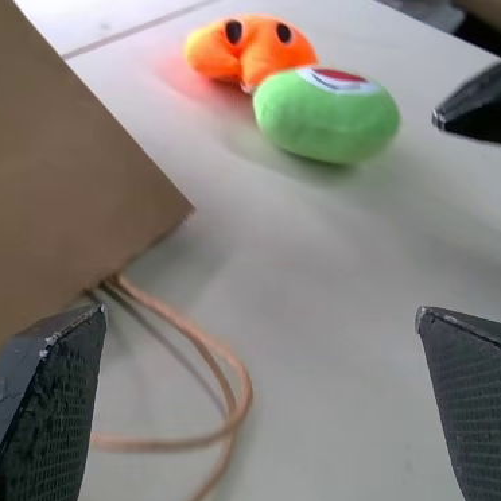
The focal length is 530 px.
Q1. Work out how far the green plush toy @ x=321, y=115 is from the camera's viewpoint. Use inches. Leave out the unit.
A1. 12.8

Q2. What's the overall length of the green plush toy @ x=321, y=115 (inches)? Leave out the unit.
A2. 3.6

Q3. need width of the green plush toy @ x=321, y=115
Use inches. Leave out the unit.
A3. 2.1

